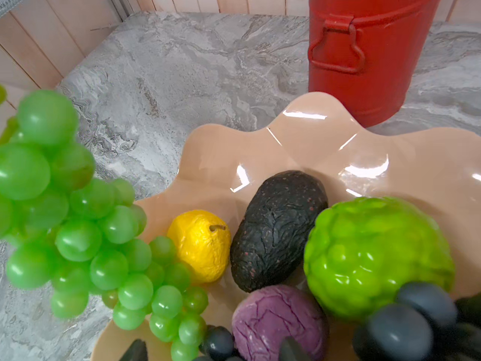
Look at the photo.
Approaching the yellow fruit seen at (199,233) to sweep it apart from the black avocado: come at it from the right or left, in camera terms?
right

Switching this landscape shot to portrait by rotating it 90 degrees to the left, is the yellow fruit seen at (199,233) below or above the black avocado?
below

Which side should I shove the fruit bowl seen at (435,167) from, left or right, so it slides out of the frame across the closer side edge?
left

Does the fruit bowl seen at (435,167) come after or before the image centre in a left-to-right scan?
after

